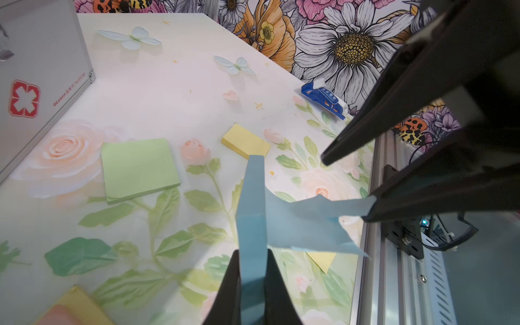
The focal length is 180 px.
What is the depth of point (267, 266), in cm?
7.8
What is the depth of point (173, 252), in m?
0.195
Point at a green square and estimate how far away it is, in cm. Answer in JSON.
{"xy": [139, 171], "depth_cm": 23.3}
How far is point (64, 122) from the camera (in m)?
0.241
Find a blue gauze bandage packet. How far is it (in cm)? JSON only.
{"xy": [315, 90], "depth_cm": 51.9}
